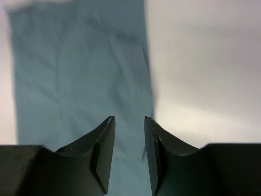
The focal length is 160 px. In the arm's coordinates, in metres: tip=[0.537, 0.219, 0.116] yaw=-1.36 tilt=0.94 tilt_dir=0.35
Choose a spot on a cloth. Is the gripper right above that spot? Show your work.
Cloth: pixel (82, 73)
Going straight down, the gripper lands at: (143, 115)
Error right in the image: about -0.107 m
Error up in the image: about 0.072 m
Image right, in the arm's axes = (cos(yaw), sin(yaw)) = (cos(-1.36), sin(-1.36)) = (0.209, -0.978)
Image up, in the arm's axes = (-sin(yaw), cos(yaw)) = (0.978, 0.209)
Move = error right * image right + error up * image up = -0.107 * (0.209, -0.978) + 0.072 * (0.978, 0.209) = (0.048, 0.120) m
Target = tip + move = (0.537, 0.219) + (0.048, 0.120) = (0.585, 0.339) m
Distance to move = sqrt(0.048^2 + 0.120^2) = 0.129 m
Lined up (within 0.02 m)? 0.129 >= 0.02, so no
